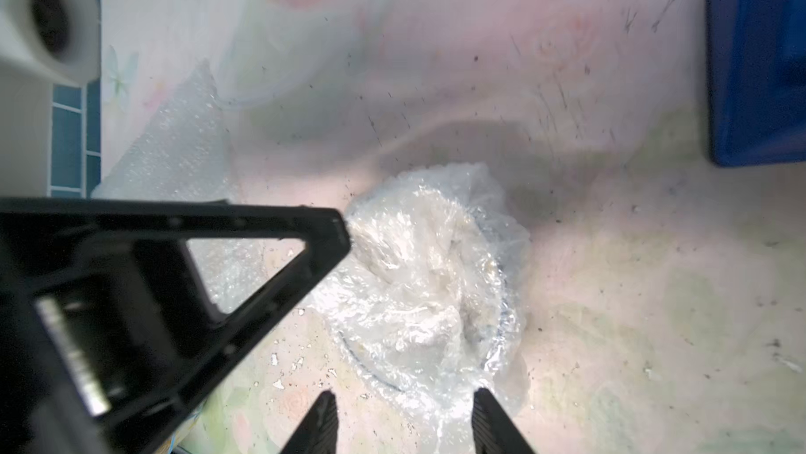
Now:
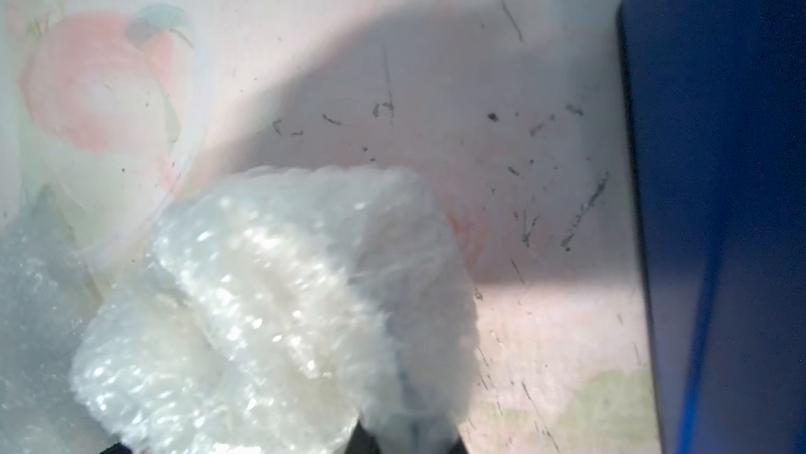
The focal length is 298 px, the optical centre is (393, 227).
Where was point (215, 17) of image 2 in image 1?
out of view
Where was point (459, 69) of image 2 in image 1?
out of view
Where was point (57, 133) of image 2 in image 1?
[278, 0]
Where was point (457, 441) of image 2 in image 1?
on the gripper
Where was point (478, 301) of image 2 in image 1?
[586, 75]
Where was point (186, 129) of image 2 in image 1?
out of view
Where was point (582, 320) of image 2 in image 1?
[660, 77]
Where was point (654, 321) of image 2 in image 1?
[711, 69]
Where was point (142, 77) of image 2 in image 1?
out of view
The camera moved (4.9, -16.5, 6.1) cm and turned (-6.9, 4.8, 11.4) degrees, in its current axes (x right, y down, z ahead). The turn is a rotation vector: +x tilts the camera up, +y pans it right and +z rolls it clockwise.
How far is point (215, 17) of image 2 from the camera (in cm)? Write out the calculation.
Same point in image 1: out of view, so can't triangulate
Depth ≈ 14.8 cm
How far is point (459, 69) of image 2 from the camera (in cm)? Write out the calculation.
Same point in image 1: out of view, so can't triangulate
Depth ≈ 11.3 cm
